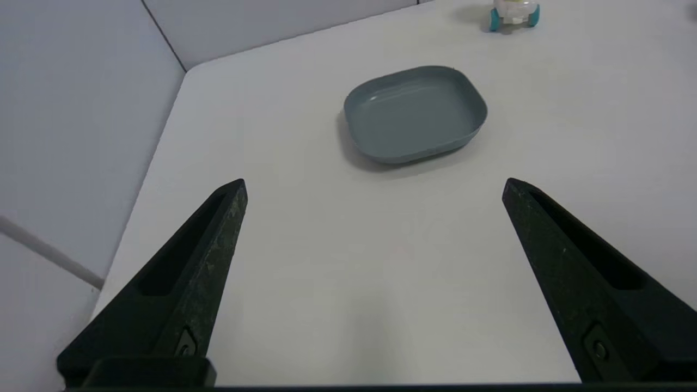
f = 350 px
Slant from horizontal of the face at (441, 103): 3°
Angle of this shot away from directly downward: 43°
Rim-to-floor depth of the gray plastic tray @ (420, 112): 1.7 centimetres
